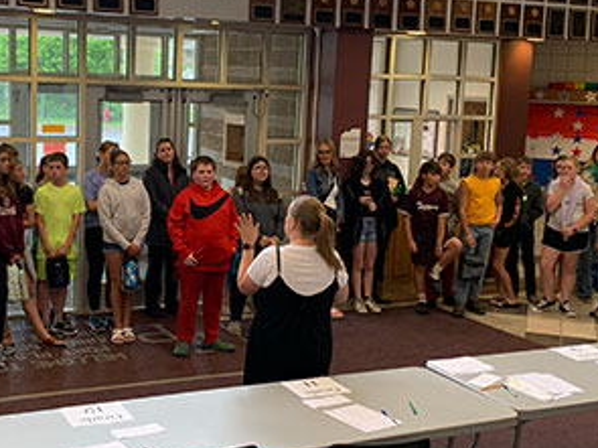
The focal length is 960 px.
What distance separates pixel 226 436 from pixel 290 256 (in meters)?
1.21

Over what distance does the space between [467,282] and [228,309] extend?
2.43 metres

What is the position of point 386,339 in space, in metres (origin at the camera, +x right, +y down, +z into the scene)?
(0.78, 1.05, 8.85)

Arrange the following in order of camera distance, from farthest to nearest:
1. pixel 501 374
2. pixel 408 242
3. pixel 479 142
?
pixel 479 142 → pixel 408 242 → pixel 501 374

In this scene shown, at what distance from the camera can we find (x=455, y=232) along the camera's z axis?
32.9ft

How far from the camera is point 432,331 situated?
9.26 meters

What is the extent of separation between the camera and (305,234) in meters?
5.00

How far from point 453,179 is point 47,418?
814 cm

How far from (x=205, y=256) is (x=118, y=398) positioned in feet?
4.91

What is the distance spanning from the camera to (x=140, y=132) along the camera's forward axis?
947 centimetres

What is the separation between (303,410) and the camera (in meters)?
4.41

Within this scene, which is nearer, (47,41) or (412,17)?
(47,41)

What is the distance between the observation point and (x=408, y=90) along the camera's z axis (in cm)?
1113

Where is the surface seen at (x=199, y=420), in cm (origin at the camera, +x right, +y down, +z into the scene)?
(-43, 86, 420)

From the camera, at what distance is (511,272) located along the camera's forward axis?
10.8 metres

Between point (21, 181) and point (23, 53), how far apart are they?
169 centimetres

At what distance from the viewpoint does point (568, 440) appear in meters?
6.52

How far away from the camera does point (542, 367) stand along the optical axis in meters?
5.39

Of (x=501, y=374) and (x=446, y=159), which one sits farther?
(x=446, y=159)

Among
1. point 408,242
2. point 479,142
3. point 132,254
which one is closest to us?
point 132,254

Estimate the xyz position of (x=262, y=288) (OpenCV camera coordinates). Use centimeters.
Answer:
(-19, 34, 499)

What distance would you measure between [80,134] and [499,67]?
519cm

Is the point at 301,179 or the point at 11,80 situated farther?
the point at 301,179
